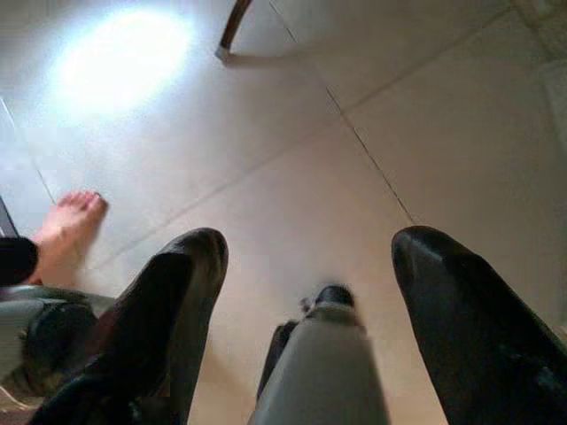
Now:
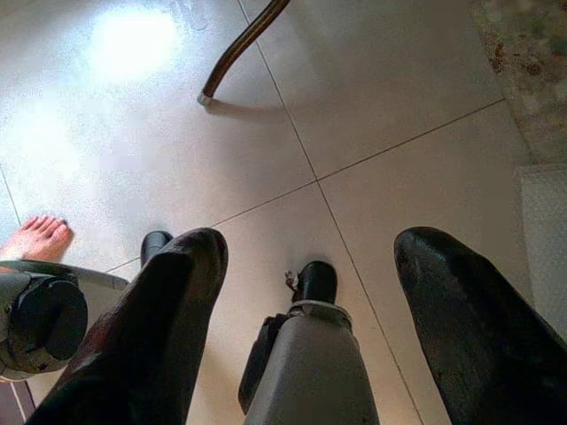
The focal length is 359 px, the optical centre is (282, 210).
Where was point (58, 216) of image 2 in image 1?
[91, 188]
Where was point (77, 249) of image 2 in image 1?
[113, 218]
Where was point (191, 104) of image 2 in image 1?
[209, 61]
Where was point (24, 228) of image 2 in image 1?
[60, 205]
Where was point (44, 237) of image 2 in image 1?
[80, 210]
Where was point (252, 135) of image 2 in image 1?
[272, 80]
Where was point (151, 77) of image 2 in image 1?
[167, 42]
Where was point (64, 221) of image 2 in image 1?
[97, 193]
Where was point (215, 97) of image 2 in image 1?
[232, 52]
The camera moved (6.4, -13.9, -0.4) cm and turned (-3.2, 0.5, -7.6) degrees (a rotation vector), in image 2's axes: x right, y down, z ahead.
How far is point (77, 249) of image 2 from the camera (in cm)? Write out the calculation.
Same point in image 1: (113, 218)
Lens distortion: small
Corrected for the turn = (113, 218) rotated by (3.2, -0.5, 7.6) degrees = (111, 175)
Shift in y = 175 − 249 = -74 px
Pixels from centre = 175 − 210 = -35 px
Depth = (focal length × move down − pixels from centre × move ahead) ÷ shift = (359 × (-13.9) − (-35) × (-0.4)) ÷ (-74) = (-4990.1 − 14) ÷ (-74) = -5004.1 ÷ (-74) = 67.6 cm
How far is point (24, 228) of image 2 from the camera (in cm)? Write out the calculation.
Same point in image 1: (60, 205)
Lens distortion: small
Corrected for the turn = (60, 205) rotated by (3.2, -0.5, 7.6) degrees = (59, 155)
Shift in y = 155 − 228 = -73 px
Pixels from centre = 155 − 210 = -55 px
Depth = (focal length × move down − pixels from centre × move ahead) ÷ shift = (359 × (-13.9) − (-55) × (-0.4)) ÷ (-73) = (-4990.1 − 22) ÷ (-73) = -5012.1 ÷ (-73) = 68.7 cm
